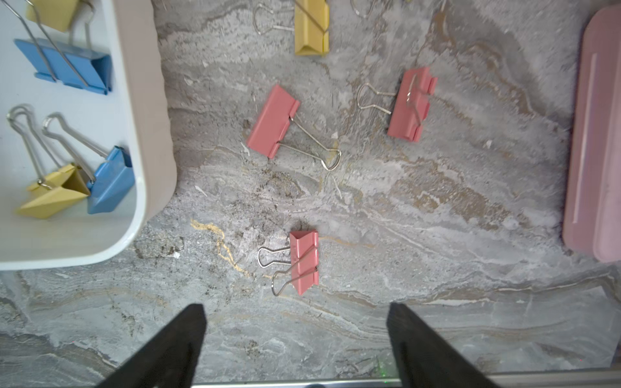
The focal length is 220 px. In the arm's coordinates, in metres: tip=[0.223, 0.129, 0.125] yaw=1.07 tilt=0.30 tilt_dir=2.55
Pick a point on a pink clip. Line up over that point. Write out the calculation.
Pink clip: at (303, 262)
Where the gripper would land: (296, 227)
Gap right in the picture ≈ 0.007 m
Gap up in the picture ≈ -0.026 m
Picture right, in the arm's axes = (cos(yaw), sin(yaw)) = (cos(1.07), sin(1.07)) = (0.480, 0.877)
Picture up, in the arm's axes = (-sin(yaw), cos(yaw)) = (-0.877, 0.480)
Move = gap right · picture right + gap up · picture up = 0.007 · (0.480, 0.877) + (-0.026) · (-0.877, 0.480) = (0.026, -0.006) m
Goal = tip + move = (0.223, 0.129) + (0.026, -0.006) = (0.249, 0.123) m
Distance to move = √(0.026² + (-0.006)²) = 0.027 m
Lined up before the move (within 0.02 m)? 0.027 ≥ 0.02, so no
